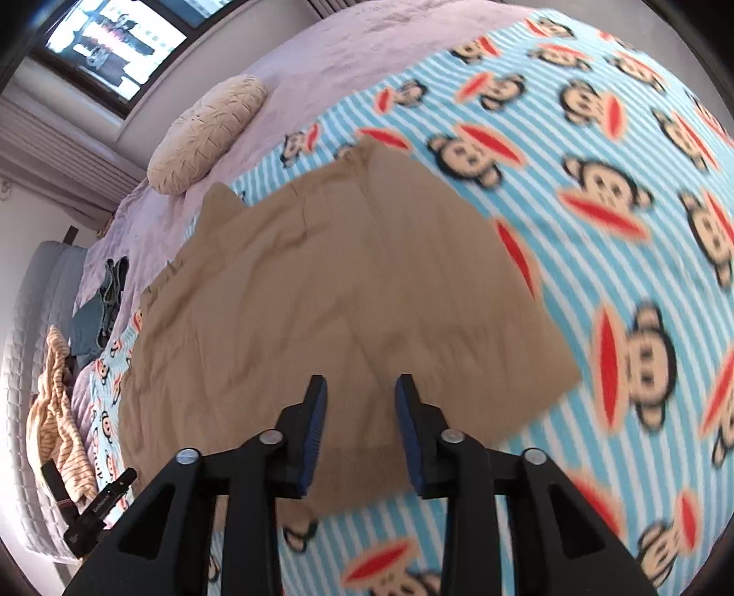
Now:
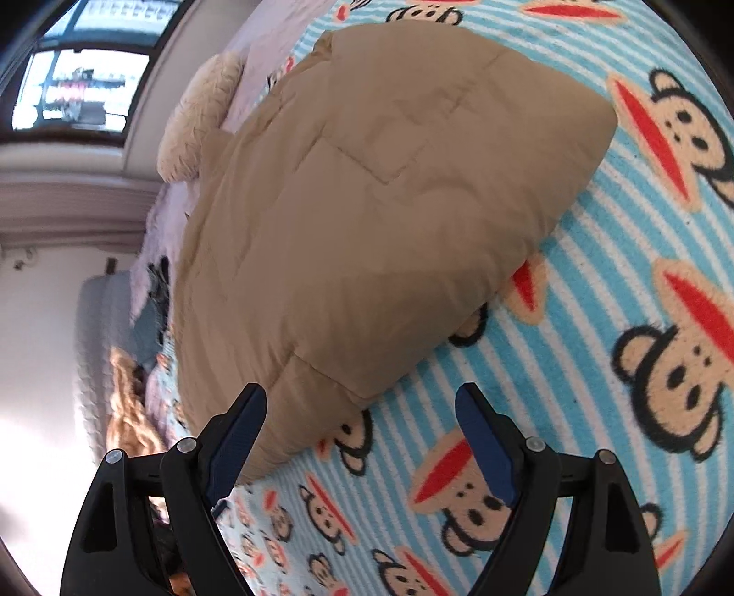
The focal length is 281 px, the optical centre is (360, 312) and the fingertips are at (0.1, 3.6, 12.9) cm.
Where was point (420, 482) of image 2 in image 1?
[352, 569]
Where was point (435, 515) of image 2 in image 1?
[361, 591]
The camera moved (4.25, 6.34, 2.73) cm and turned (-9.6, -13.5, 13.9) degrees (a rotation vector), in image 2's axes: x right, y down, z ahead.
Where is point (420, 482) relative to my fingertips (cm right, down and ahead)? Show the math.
Same point in image 1: (352, 569)
Lens distortion: too large to triangulate
Estimated depth ~ 15.6 cm
Right of the camera ~ 4.0 cm
Down from the camera ~ 11.1 cm
Offset = (right, down, depth) - fingertips = (4.0, 11.1, 15.6) - (0.1, 3.6, 12.9) = (3.9, 7.5, 2.7) cm
Between the fingers? no
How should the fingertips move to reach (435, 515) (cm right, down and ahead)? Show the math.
Same point in image 1: (361, 591)
Lens distortion: too large to triangulate
Estimated depth ~ 14.4 cm
Right of the camera ~ 4.9 cm
Down from the camera ~ 13.3 cm
Offset = (right, down, depth) - fingertips = (4.9, 13.3, 14.4) - (0.1, 3.6, 12.9) = (4.8, 9.7, 1.5) cm
Between the fingers? no
